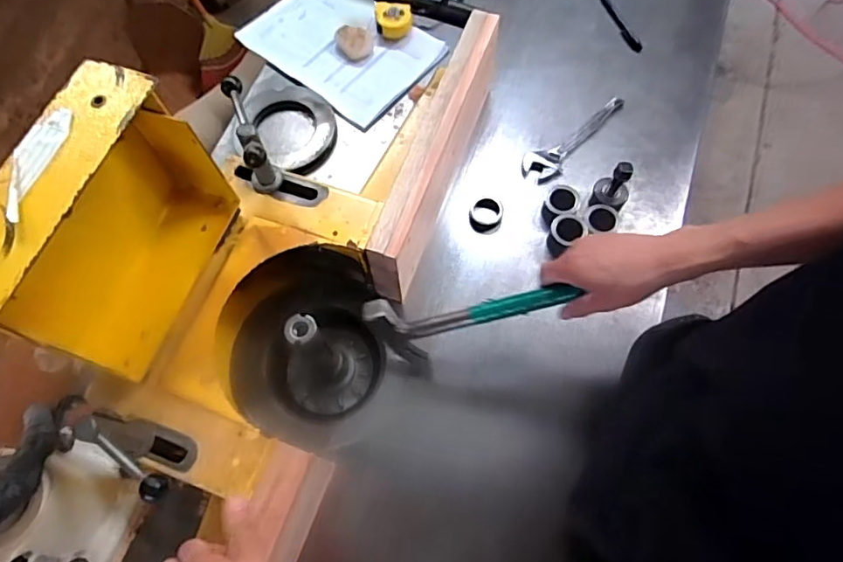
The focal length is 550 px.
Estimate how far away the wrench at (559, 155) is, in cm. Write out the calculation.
Edges: (521, 171), (623, 106)
Real span across the view ≈ 17.7 cm
Span in pixels = √((623 - 521)² + (171 - 106)²) = 121 px
Distance = focal length · real span / span in pixels = 550 · 17.7 / 121 = 80.5 cm
